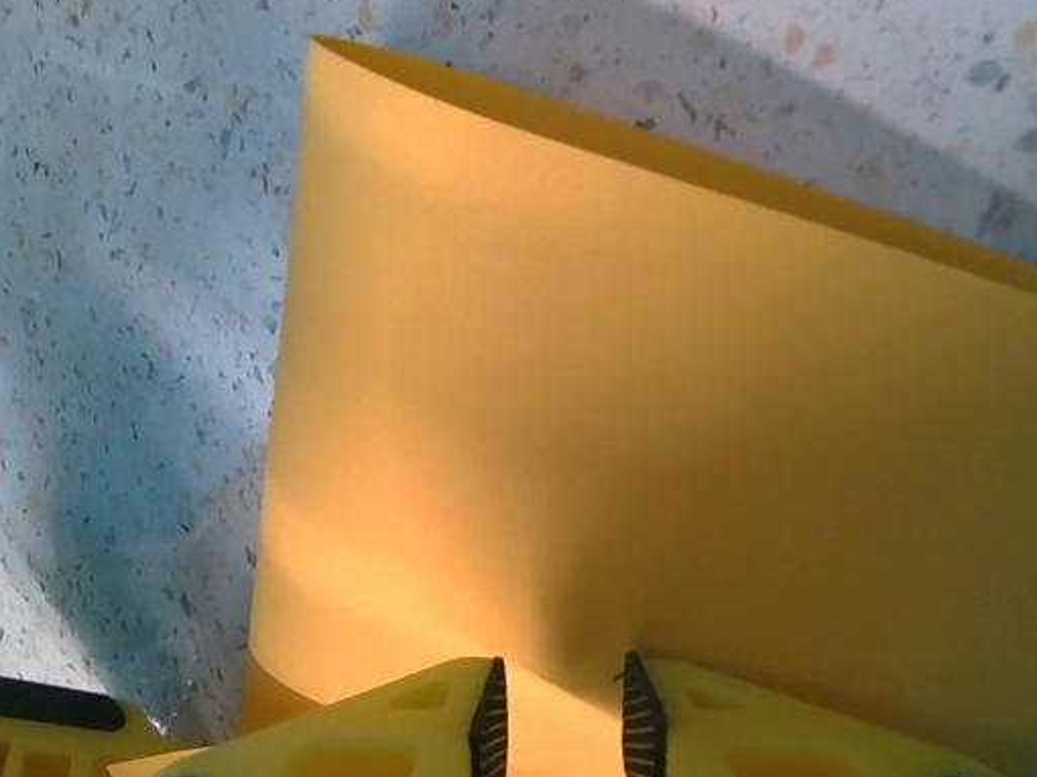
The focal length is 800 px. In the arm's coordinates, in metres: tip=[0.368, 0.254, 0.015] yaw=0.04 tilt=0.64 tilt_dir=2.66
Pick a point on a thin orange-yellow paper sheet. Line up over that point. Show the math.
Thin orange-yellow paper sheet: pixel (621, 391)
Going straight down, the gripper lands at: (576, 687)
Offset right in the image ~ 0.009 m
Offset up in the image ~ 0.038 m
Image right, in the arm's axes = (cos(yaw), sin(yaw)) = (cos(0.04), sin(0.04)) = (0.999, 0.040)
Image up, in the arm's axes = (-sin(yaw), cos(yaw)) = (-0.040, 0.999)
Move = offset right * image right + offset up * image up = 0.009 * (0.999, 0.040) + 0.038 * (-0.040, 0.999) = (0.007, 0.038) m
Goal = tip + move = (0.368, 0.254) + (0.007, 0.038) = (0.375, 0.292) m
Length of the move = sqrt(0.007**2 + 0.038**2) = 0.039 m
Already lined up (within 0.02 m)? 0.039 >= 0.02, so no
